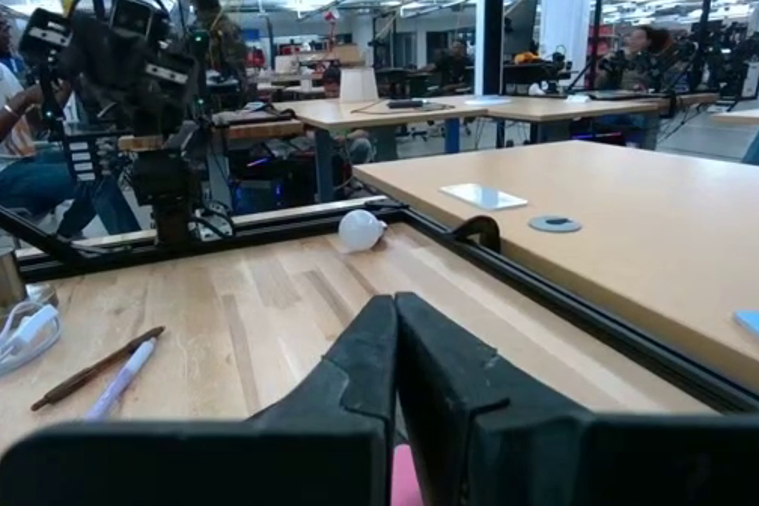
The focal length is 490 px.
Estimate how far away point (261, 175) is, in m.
2.83
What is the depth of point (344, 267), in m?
0.65
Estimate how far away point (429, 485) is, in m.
0.08
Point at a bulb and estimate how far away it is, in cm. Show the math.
Location: (360, 226)
Opposite edges: (345, 215), (374, 244)
Size in the image = sqrt((374 - 345)**2 + (244 - 215)**2) = 41 px
Actual size ~ 5.8 cm
Distance = focal length * actual size / size in the image = 490 * 5.8 / 41 = 69.3 cm
